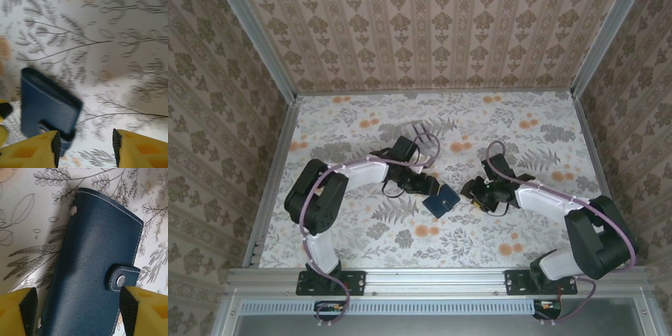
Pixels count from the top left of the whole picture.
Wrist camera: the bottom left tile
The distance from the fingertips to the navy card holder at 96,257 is 32 millimetres.
